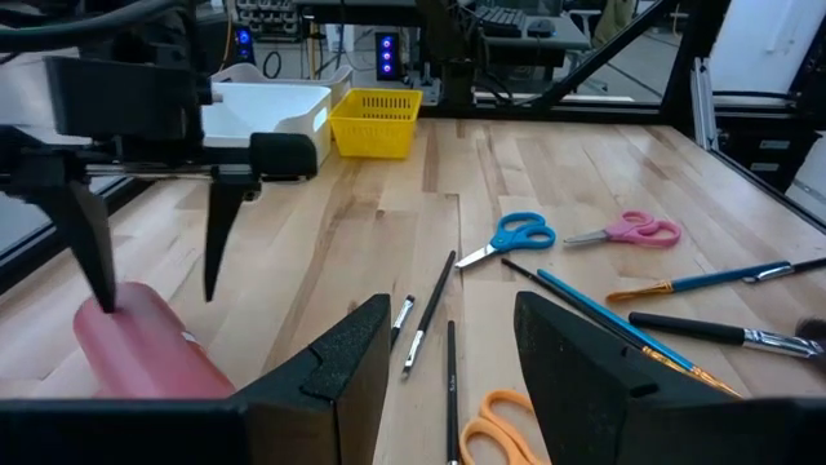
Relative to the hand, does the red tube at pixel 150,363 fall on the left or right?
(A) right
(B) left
(B)
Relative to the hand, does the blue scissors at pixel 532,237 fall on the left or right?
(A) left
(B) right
(B)
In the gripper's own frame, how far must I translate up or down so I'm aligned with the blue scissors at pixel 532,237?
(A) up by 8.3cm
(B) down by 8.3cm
(B)
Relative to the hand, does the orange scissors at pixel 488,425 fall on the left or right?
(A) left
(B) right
(B)
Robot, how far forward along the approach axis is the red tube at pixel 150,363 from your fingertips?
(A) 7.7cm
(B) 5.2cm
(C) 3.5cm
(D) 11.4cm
(A)
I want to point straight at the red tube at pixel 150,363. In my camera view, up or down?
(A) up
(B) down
(B)
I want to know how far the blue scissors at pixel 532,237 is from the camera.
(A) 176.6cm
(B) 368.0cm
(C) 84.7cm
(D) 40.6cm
(D)
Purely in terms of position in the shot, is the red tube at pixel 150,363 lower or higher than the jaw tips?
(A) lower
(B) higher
(A)
